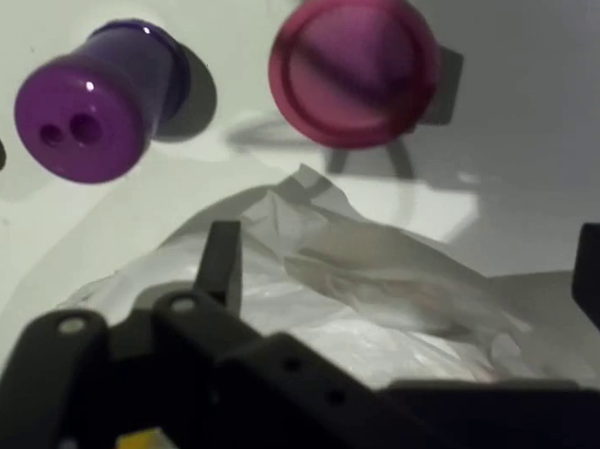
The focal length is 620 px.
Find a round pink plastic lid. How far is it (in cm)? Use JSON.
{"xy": [355, 65], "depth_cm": 18.8}
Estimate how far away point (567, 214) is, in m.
0.26
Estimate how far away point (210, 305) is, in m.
0.12
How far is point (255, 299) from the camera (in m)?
0.26
